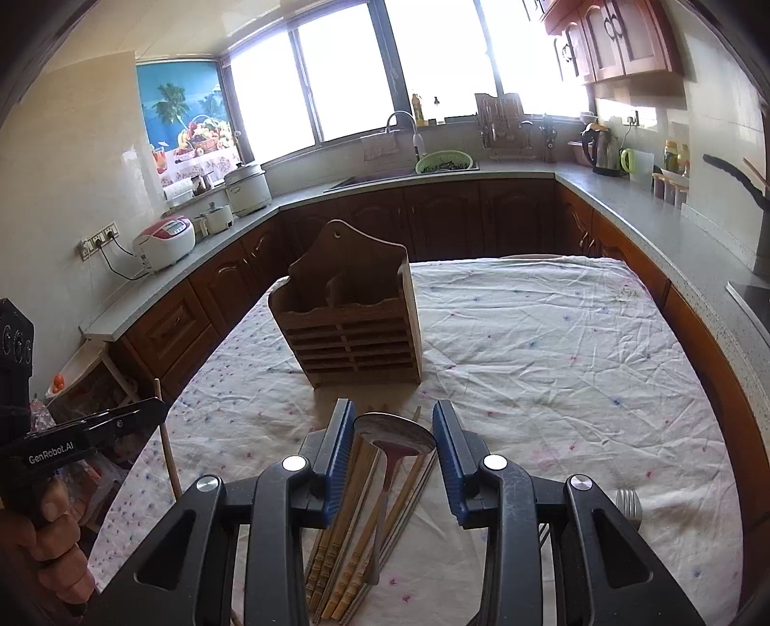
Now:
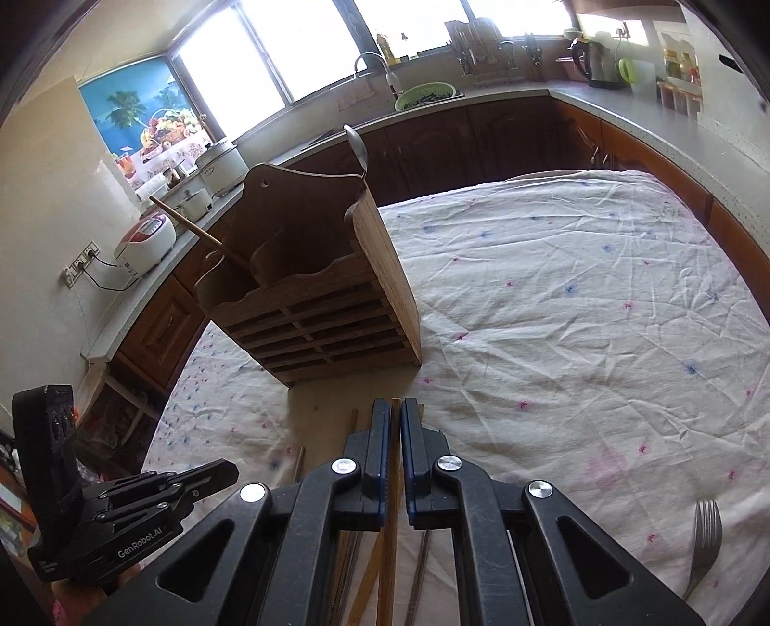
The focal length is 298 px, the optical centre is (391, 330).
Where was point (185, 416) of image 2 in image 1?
[207, 399]
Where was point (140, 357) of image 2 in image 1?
[142, 346]
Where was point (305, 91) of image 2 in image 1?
[336, 134]
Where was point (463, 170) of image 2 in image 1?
[465, 238]
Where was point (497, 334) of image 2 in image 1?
[476, 368]
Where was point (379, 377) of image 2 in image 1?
[390, 387]
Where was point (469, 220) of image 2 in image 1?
[466, 286]
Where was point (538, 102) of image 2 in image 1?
[543, 184]
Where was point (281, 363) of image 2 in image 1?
[318, 366]
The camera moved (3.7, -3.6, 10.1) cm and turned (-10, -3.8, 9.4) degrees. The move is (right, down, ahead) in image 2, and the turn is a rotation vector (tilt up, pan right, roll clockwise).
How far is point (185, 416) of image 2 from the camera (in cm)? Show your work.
Same point in image 1: (207, 399)
Lens distortion: too large to triangulate
Depth ≈ 31.6 cm
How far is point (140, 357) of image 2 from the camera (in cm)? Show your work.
Same point in image 1: (142, 346)
Lens distortion: too large to triangulate
Depth ≈ 72.5 cm
